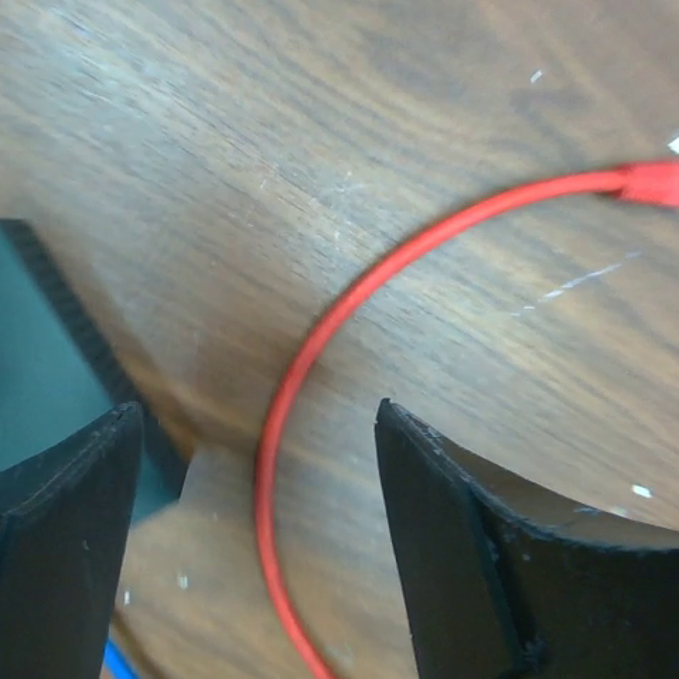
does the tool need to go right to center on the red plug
Yes.

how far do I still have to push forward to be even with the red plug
6.5 cm.

